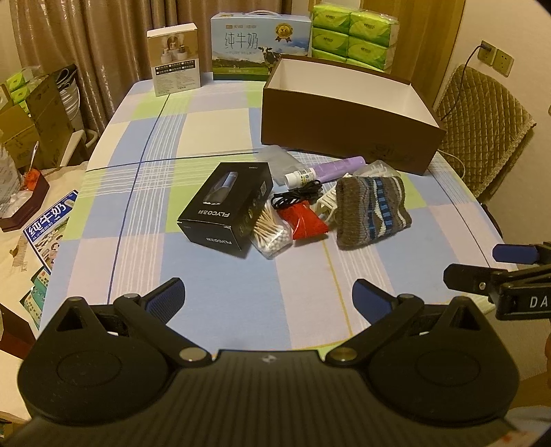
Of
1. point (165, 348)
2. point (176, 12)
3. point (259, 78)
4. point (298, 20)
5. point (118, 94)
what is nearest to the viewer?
point (165, 348)

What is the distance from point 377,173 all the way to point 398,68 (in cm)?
71.3

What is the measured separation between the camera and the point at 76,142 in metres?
1.03

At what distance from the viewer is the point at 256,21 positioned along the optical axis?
1.747 feet

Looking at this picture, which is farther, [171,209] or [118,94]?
[118,94]

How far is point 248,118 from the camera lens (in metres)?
0.54

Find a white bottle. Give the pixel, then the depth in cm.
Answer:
(299, 178), 39.3 cm

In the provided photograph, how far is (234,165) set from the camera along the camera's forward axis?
367mm

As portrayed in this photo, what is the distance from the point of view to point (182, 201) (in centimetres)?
38.4

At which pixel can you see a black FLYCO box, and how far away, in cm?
[226, 203], 30.6 cm

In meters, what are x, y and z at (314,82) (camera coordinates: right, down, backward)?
(0.116, -0.348, -0.577)

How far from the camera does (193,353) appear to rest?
6.0 cm

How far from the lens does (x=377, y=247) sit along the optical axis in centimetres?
34.5

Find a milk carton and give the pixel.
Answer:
(260,45)

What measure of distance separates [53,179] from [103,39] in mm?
929

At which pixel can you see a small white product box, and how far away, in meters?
[173, 62], 0.550 meters

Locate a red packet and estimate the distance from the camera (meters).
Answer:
[303, 220], 0.330 meters

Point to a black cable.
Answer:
(295, 196)

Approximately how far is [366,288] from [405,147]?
397 millimetres

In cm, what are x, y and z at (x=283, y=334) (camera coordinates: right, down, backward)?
(1.6, 12.8, -26.5)

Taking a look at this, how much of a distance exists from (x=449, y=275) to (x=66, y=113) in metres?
1.66

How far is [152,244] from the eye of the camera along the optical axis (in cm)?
32.8

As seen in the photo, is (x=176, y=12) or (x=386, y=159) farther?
(x=176, y=12)
